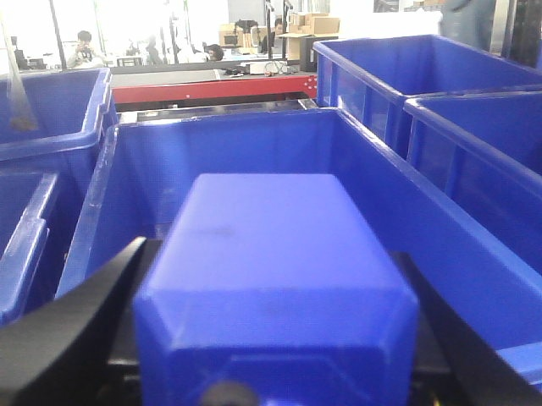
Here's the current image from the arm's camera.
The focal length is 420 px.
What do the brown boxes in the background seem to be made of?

Cardboard

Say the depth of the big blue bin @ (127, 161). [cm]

Around 61.6 centimeters.

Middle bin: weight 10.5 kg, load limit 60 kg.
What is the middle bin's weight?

10.5 kg

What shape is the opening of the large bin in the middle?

Roughly rectangular

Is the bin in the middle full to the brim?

No

